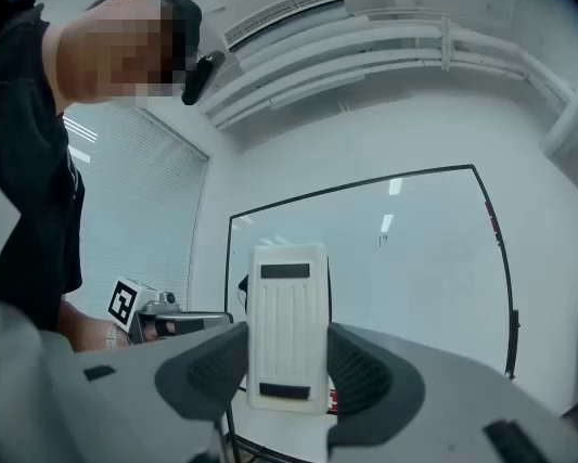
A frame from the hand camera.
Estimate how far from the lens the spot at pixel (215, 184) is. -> About 126.2 centimetres
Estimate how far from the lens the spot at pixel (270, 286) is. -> About 9.8 centimetres
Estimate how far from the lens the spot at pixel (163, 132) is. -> About 89.6 centimetres
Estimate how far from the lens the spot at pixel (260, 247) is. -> About 10.8 centimetres
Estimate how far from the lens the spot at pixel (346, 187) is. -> About 66.4 centimetres
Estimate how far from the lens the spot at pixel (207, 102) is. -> About 110.8 centimetres
